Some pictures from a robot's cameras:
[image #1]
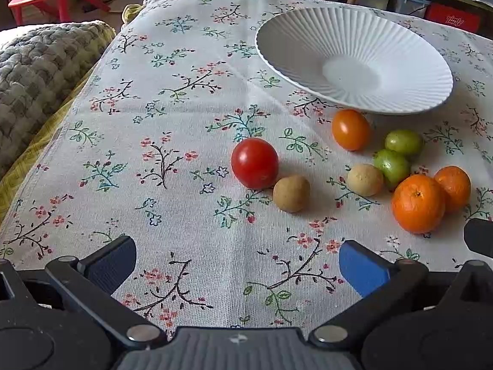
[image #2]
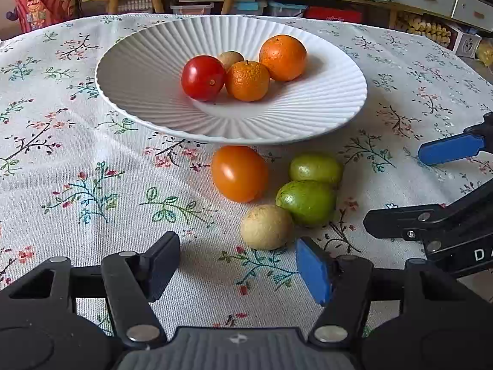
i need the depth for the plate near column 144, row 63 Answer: 0.251 m
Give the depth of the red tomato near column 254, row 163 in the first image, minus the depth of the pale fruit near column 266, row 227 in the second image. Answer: 0.061 m
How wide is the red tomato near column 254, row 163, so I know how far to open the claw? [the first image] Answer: 0.034 m
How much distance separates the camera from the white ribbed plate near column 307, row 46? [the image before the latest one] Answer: 0.330 m
